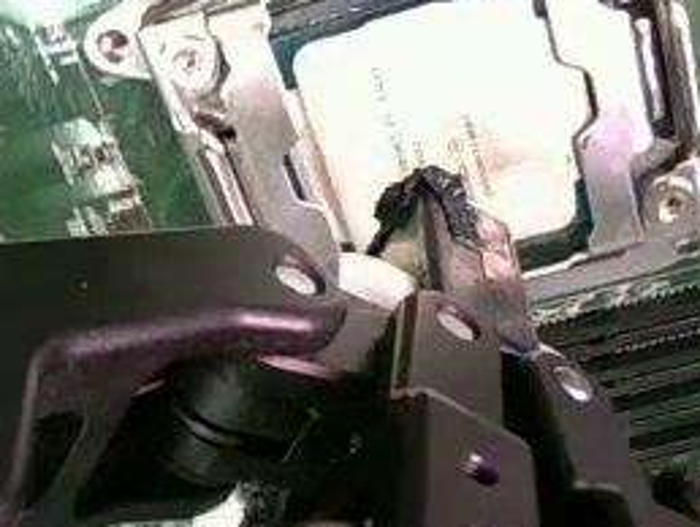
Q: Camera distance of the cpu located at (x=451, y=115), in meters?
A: 0.175 m, roughly.
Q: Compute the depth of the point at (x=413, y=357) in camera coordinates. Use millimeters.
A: Estimated at 114 mm.
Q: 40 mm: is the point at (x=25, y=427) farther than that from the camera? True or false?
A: true
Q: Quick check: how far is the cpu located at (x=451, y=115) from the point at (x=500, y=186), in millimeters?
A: The distance is about 15 mm.
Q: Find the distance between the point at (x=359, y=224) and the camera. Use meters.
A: It's about 0.185 m away.
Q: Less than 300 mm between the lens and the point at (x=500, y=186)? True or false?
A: true
